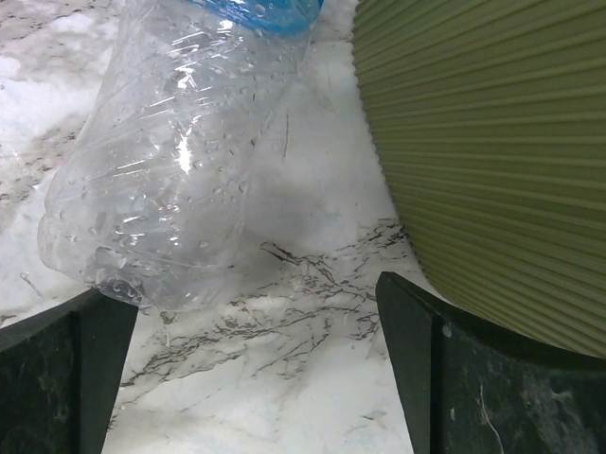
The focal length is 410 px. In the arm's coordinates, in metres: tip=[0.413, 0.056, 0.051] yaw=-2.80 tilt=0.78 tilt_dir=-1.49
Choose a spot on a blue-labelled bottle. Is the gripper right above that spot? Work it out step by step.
Blue-labelled bottle: at (197, 35)
Going straight down, the gripper lands at: (238, 261)
Gap right in the image ≈ -0.017 m
Gap up in the image ≈ 0.089 m
Image right, in the arm's axes = (cos(yaw), sin(yaw)) = (cos(-2.80), sin(-2.80)) = (-0.942, -0.335)
Image up, in the arm's axes = (-sin(yaw), cos(yaw)) = (0.335, -0.942)
Move = gap right · image right + gap up · image up = -0.017 · (-0.942, -0.335) + 0.089 · (0.335, -0.942) = (0.046, -0.078) m
Goal = tip + move = (0.413, 0.056) + (0.046, -0.078) = (0.459, -0.022) m
Length of the move = √(0.046² + (-0.078)²) = 0.091 m
Lined up (within 0.02 m)? 0.091 ≥ 0.02, so no
